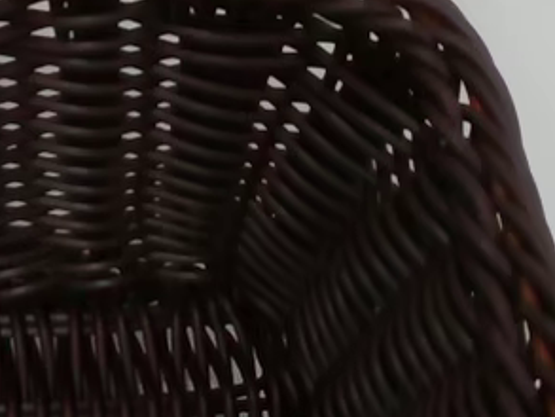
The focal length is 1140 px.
Camera-to-point (271, 330) range? Answer: That's 0.311 metres.
Which is nearer to the camera, would you say: point (23, 313) or point (103, 19)? Answer: Looks like point (103, 19).
Tell me the distance between the camera and point (0, 277). Answer: I'd estimate 0.297 metres.
Please determine how far apart point (0, 277) and point (36, 408) are. Answer: About 0.035 metres apart.
What is the true 3D distance from point (247, 332) to point (107, 308)? Answer: 0.039 metres
Now find how far point (271, 330) is from point (23, 313). Answer: I get 0.067 metres.
does point (107, 308) exceed 0.18 metres in distance from the camera
(yes/no) Answer: Yes.
